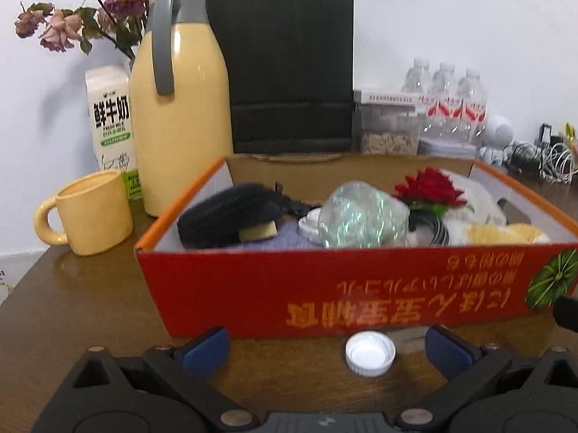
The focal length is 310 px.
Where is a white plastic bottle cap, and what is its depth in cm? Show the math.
Pixel: (370, 353)
Endpoints: (344, 354), (396, 354)
Apparent size = 396 − 344 = 52 px
True size ≈ 3.1 cm
Distance from the camera = focal length × true size ÷ apparent size = 310 × 3.1 ÷ 52 = 18.5 cm
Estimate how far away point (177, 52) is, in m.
0.268
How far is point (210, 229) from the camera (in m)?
0.205
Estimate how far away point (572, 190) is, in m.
0.555
